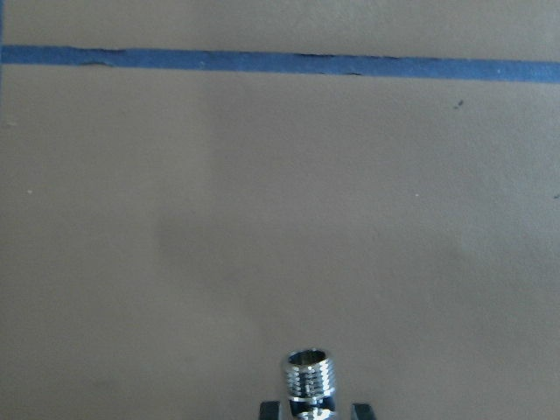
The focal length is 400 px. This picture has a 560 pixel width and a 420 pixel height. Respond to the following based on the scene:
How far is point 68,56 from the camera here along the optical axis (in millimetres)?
208

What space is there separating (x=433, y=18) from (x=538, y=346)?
16.8 centimetres

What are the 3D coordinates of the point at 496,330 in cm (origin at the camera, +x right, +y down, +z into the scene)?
(10.6, 6.0, 19.8)

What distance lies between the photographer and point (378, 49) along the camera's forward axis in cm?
19.9

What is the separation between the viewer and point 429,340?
20.0 cm

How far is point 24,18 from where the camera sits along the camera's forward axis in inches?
8.24

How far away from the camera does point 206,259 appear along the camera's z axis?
0.205 metres

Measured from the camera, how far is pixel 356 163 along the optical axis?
200mm

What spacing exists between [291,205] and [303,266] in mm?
31

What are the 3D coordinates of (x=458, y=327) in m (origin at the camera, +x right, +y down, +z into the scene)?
(0.087, 0.059, 0.199)

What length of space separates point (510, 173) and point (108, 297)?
21.0 cm

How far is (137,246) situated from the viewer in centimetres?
20.7

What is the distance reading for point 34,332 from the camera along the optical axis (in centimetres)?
21.1

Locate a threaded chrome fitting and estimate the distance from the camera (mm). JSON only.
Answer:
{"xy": [307, 374], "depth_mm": 167}

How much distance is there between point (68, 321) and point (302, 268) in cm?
12.5
